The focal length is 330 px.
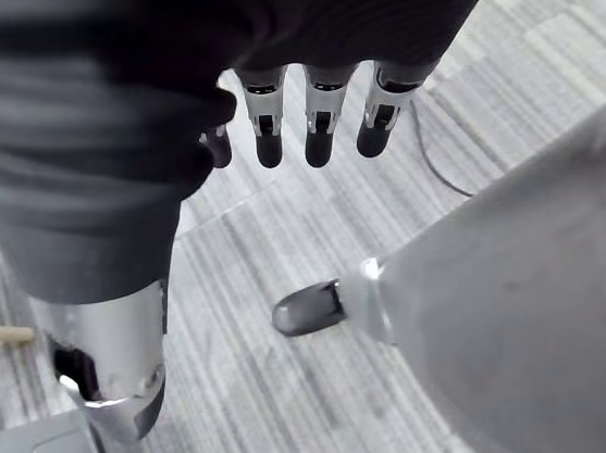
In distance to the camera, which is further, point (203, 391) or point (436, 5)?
point (203, 391)

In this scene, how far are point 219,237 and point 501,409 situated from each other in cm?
48.8

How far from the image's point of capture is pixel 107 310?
61 mm

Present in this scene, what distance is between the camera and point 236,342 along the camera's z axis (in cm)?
51.6

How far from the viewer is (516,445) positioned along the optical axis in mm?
159

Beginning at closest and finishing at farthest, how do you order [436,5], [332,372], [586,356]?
[436,5], [586,356], [332,372]

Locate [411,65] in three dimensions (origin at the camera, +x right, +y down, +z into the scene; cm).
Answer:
(3.0, -4.4, 9.3)

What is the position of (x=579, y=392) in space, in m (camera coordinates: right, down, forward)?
(0.107, 0.065, 0.131)

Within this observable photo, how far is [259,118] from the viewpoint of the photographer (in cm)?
15.1

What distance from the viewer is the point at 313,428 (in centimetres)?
47.1

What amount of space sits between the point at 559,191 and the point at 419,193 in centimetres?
42.7

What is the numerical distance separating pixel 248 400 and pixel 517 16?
0.85m

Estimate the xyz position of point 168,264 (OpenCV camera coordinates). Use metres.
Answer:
(-0.029, 0.008, 0.067)

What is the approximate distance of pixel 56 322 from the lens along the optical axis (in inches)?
2.41

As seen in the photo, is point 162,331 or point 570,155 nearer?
point 162,331

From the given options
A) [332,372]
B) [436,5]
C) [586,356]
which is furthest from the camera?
[332,372]

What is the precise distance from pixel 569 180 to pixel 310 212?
0.44 meters

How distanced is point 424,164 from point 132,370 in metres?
0.58

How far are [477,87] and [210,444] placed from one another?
2.442 ft

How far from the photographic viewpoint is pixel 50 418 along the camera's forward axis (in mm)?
486

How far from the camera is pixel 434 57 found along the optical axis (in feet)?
0.31

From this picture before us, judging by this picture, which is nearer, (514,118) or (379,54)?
(379,54)

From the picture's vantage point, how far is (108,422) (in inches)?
3.57
